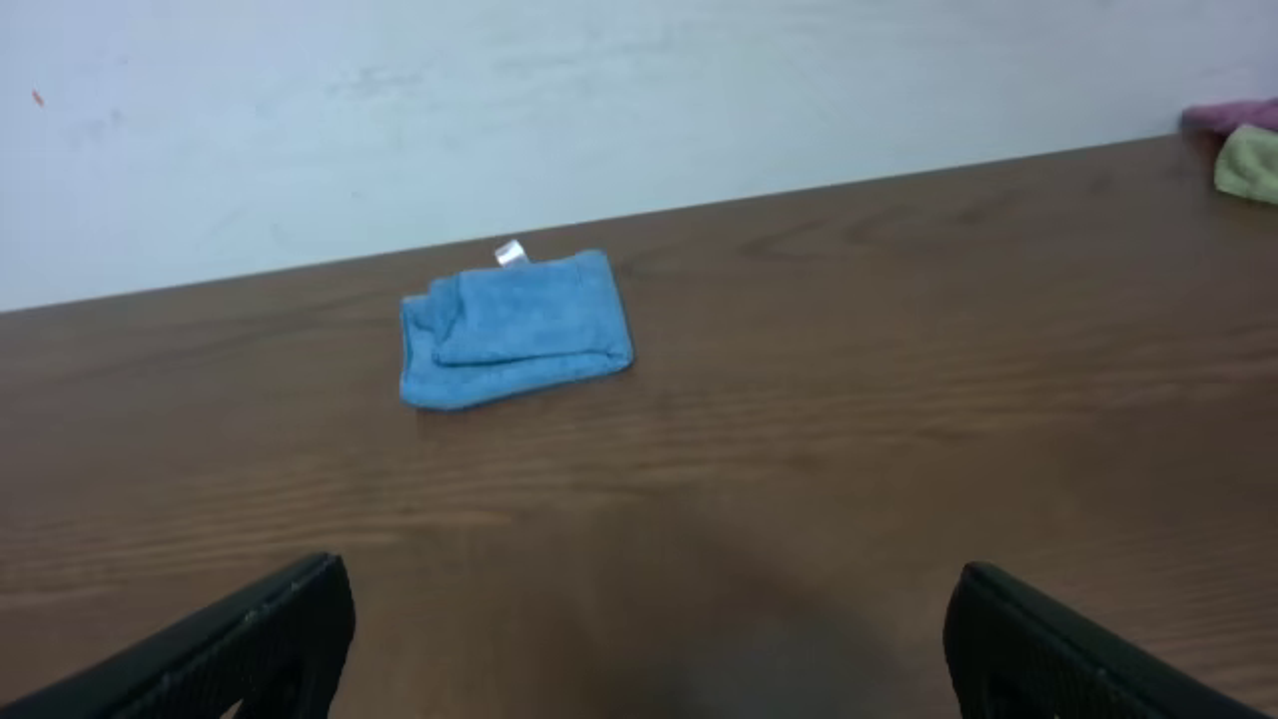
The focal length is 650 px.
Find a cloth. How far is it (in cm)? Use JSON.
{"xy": [516, 330], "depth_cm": 45.6}
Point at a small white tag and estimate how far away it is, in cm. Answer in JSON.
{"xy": [508, 252], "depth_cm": 52.8}
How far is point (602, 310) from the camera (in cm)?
46.9
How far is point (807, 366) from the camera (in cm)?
44.0
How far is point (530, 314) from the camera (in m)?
0.470
